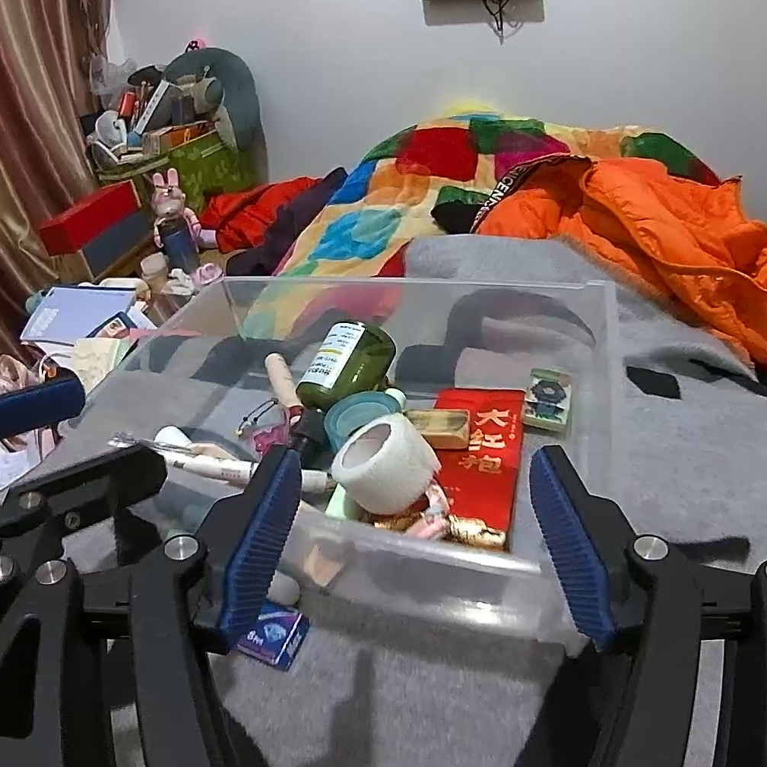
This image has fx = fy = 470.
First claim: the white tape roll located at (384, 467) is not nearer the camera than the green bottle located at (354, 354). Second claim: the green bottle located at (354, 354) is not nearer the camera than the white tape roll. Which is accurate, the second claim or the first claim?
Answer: The second claim.
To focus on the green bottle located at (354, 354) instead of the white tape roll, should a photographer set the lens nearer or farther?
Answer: Farther.
